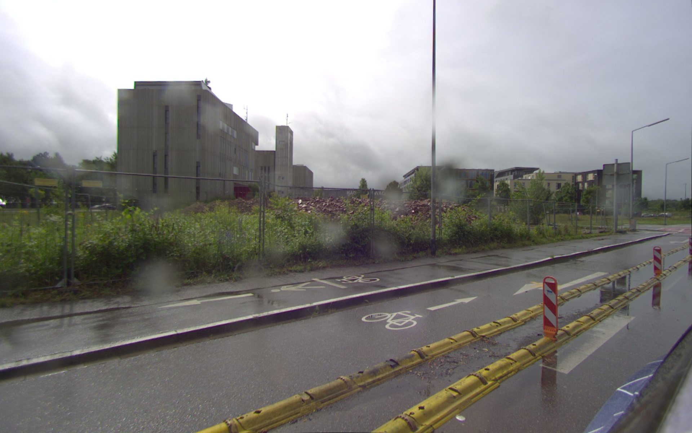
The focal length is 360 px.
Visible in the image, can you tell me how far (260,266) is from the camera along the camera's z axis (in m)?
7.85

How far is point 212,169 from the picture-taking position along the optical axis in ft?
241

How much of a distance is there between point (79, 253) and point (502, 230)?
14542 mm

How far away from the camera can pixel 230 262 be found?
300 inches

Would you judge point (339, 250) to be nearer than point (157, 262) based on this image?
No

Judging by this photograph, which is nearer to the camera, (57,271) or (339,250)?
(57,271)

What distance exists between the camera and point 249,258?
26.4ft

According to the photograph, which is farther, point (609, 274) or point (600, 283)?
point (609, 274)

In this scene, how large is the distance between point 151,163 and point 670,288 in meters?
77.6

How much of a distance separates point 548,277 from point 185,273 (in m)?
8.22

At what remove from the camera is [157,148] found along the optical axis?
7032 cm

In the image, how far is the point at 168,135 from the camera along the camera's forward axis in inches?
2762

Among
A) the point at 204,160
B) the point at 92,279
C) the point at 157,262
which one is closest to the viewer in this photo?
the point at 92,279

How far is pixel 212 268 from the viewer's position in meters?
7.40

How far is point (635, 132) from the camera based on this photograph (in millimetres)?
30082

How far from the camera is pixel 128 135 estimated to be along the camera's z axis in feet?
231

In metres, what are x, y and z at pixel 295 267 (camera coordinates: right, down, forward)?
(-1.06, 1.22, 8.24)

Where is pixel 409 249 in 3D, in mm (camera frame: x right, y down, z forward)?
(2163, 1119, 11290)

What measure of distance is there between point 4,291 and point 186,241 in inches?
117

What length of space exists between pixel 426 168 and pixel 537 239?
46.8 metres

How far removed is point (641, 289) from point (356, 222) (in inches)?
247

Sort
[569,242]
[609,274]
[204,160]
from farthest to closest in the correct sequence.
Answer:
[204,160]
[569,242]
[609,274]

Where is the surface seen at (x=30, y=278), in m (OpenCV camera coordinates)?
(-4.87, 1.00, 5.61)
